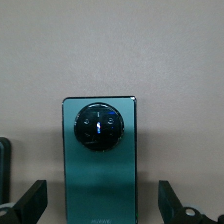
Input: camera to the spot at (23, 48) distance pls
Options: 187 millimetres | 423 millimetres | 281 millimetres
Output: 187 millimetres
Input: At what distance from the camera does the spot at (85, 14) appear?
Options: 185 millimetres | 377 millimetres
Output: 185 millimetres
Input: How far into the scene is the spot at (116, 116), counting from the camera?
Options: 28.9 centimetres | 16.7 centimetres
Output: 16.7 centimetres
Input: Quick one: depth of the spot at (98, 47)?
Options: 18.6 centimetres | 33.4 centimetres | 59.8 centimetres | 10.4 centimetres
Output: 18.6 centimetres
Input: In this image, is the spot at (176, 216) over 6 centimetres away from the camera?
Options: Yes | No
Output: Yes
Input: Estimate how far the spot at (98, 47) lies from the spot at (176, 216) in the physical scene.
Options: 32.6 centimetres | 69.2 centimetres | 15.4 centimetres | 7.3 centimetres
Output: 15.4 centimetres
